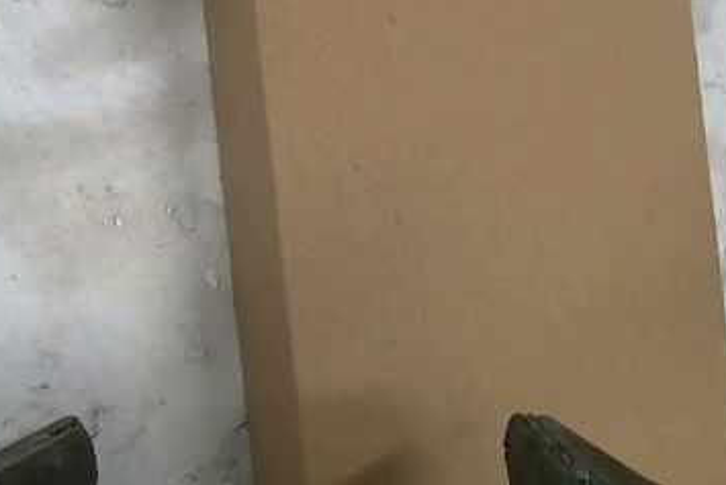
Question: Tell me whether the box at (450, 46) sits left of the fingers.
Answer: No.

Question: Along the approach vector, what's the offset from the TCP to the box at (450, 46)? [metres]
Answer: 0.078 m.

